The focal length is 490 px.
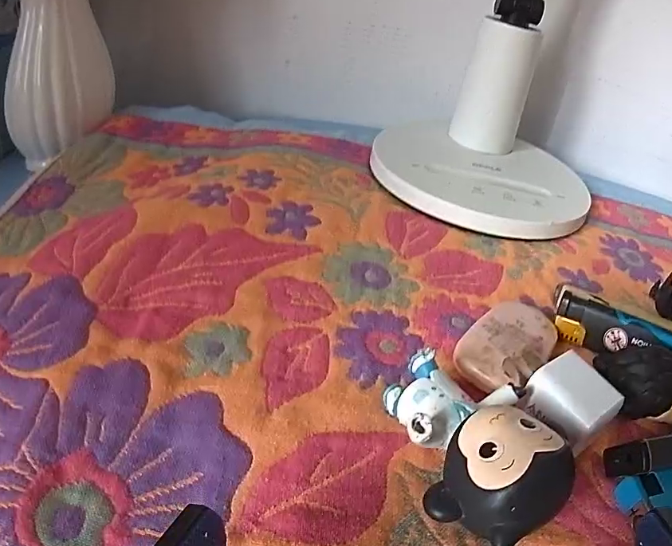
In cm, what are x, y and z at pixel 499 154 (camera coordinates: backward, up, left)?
(-34.6, 9.2, -11.7)

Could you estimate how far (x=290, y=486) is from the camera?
14.1cm

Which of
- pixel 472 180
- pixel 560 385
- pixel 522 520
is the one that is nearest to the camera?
pixel 522 520

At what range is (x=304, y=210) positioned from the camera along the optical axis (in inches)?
10.64

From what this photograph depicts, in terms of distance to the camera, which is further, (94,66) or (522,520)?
(94,66)

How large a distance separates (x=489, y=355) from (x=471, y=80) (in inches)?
8.94

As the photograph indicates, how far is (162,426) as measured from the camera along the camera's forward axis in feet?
0.506

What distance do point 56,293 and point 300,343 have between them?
0.119 metres

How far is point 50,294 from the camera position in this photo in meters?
0.201

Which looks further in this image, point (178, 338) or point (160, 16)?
point (160, 16)

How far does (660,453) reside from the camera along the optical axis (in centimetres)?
13.1

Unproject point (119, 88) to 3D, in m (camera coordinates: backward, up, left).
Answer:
(-0.441, 0.193, 0.223)

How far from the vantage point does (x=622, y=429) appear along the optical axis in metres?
0.165

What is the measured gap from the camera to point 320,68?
0.412 meters

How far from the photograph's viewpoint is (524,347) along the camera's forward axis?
0.610 ft

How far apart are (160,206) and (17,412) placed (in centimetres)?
14.5

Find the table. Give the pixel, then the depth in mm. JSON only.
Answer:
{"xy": [33, 330], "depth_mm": 181}

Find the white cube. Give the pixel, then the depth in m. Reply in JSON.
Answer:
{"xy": [580, 406], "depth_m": 0.143}

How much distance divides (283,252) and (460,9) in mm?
275
